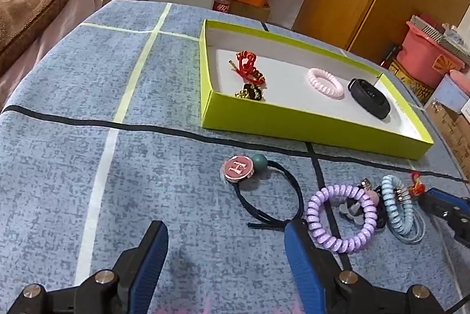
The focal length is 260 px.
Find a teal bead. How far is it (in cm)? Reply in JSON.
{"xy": [260, 164], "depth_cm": 17.6}
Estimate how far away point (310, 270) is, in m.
0.080
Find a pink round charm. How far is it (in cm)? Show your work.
Pixel: (237, 168)
Opposite edges: (223, 174), (252, 162)
Apparent span = √((252 - 223)² + (174 - 162)²) = 31 px
Actual span ≈ 2.0 cm
Depth = focal length × actual span / apparent span = 260 × 2.0 / 31 = 16.8 cm
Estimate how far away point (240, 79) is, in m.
0.254
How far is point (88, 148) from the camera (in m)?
0.154
